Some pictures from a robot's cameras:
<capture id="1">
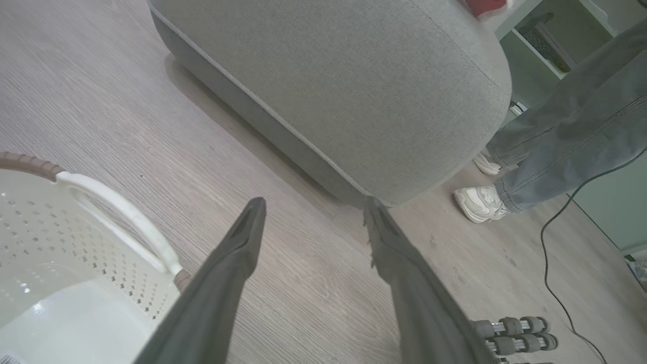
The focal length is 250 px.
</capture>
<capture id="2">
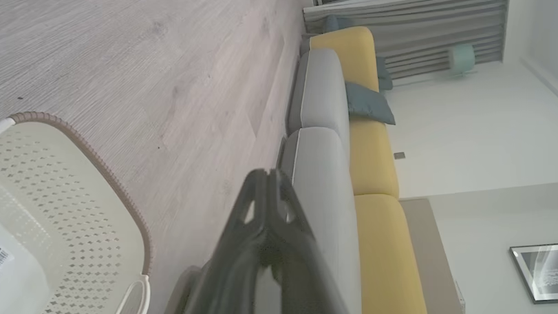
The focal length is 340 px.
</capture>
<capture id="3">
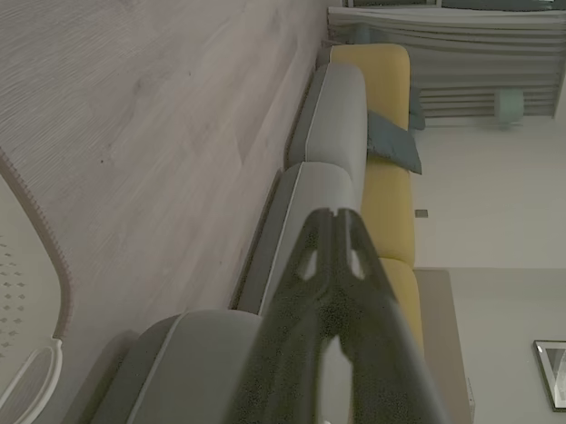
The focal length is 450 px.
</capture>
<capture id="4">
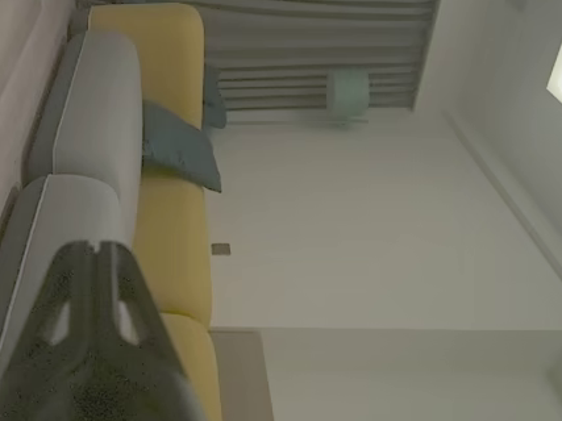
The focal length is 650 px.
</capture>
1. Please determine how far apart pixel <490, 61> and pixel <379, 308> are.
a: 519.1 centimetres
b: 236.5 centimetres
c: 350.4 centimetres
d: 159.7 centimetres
b
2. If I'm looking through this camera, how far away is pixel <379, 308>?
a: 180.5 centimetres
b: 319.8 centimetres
b
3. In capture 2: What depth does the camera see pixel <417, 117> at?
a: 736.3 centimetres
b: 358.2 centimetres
b
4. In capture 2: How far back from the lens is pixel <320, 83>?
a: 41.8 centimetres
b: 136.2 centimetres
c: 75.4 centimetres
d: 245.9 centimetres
d
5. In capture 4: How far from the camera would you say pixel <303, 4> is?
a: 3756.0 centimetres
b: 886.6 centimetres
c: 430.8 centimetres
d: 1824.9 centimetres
c
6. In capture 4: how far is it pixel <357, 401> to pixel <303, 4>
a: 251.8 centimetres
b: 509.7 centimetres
a
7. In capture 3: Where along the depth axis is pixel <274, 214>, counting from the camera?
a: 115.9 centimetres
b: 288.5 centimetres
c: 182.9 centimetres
c
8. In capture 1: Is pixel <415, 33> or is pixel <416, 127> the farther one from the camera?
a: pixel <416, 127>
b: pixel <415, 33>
a
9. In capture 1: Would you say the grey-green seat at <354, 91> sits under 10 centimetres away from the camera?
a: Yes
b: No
b
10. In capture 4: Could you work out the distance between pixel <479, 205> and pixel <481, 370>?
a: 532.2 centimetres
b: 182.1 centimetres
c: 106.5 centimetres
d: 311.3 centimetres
c
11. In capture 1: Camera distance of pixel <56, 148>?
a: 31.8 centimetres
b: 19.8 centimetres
a
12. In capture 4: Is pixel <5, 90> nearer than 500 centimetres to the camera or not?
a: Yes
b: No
a
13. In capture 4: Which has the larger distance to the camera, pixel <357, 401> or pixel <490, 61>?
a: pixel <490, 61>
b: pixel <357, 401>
a
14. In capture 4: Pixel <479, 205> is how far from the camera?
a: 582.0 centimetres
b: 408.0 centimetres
b
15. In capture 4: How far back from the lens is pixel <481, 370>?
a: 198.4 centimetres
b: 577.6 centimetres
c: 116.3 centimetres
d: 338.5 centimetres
d
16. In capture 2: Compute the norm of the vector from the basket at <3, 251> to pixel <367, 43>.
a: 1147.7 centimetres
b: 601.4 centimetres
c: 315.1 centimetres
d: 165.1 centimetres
c
